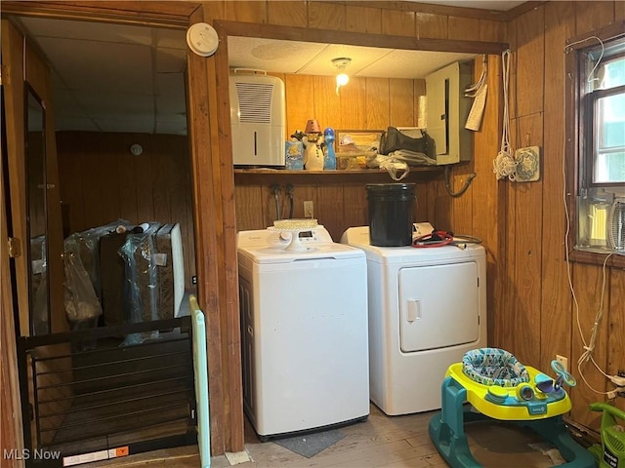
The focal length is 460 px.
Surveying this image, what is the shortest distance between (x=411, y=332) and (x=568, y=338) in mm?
765

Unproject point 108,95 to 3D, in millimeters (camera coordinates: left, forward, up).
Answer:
(1677, 3812, 1146)

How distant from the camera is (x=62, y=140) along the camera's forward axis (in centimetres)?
555

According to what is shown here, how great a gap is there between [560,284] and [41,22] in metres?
2.82

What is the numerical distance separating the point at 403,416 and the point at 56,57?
2891mm

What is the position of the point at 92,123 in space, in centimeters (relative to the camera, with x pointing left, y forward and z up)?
(243, 511, 122)

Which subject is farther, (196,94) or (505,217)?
(505,217)

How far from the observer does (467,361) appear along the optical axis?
86.8 inches

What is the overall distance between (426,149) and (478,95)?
468mm

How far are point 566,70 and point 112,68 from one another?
2685 mm

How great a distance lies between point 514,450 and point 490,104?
1825 millimetres

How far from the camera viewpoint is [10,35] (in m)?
2.10

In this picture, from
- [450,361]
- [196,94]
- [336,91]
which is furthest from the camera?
[336,91]

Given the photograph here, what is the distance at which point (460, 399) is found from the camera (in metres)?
2.02

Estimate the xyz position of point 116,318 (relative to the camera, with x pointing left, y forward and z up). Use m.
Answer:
(1.57, 3.70, -0.68)

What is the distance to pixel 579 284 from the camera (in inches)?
87.5

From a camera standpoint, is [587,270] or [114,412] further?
[114,412]

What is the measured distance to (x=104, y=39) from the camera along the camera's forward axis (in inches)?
96.9

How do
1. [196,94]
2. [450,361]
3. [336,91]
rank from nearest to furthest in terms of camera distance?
[196,94]
[450,361]
[336,91]

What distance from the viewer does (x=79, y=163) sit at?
5621 mm

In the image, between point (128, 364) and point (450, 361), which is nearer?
point (450, 361)

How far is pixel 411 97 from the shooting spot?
129 inches

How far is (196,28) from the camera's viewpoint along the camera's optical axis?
202 centimetres
